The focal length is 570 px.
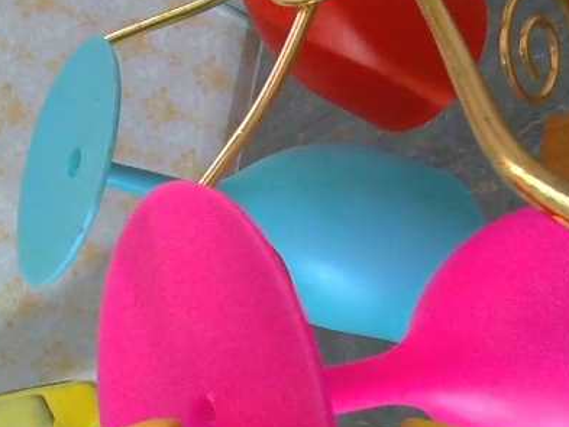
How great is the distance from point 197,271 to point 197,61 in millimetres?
766

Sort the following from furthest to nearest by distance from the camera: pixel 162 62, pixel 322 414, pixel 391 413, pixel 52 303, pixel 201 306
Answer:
1. pixel 162 62
2. pixel 52 303
3. pixel 391 413
4. pixel 201 306
5. pixel 322 414

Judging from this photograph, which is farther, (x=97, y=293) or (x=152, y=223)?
(x=97, y=293)

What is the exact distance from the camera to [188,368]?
0.091 meters

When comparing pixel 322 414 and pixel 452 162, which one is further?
pixel 452 162

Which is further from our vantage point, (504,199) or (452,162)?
(452,162)

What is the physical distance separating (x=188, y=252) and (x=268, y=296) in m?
0.021

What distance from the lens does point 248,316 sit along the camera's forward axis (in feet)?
0.261

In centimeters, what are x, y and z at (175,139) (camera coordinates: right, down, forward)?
(-15.1, -10.2, 79.1)

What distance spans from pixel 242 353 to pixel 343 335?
18.56 inches

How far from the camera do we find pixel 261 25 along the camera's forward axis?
9.97 inches

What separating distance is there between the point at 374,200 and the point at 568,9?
9.5 cm

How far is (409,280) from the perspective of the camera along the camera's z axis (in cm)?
22.3

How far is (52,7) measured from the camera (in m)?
0.692

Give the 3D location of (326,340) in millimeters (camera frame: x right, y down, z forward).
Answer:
(41, 126, 554)

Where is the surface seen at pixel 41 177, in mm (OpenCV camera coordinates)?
(-82, -12, 191)

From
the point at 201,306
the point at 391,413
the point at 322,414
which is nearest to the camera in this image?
the point at 322,414

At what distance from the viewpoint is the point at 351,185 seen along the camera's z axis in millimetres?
214

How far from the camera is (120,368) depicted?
0.353 ft

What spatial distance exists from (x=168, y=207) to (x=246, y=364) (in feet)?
0.102

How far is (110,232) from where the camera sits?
733mm

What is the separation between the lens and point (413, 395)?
0.119 metres

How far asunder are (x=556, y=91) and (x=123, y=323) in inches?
16.24
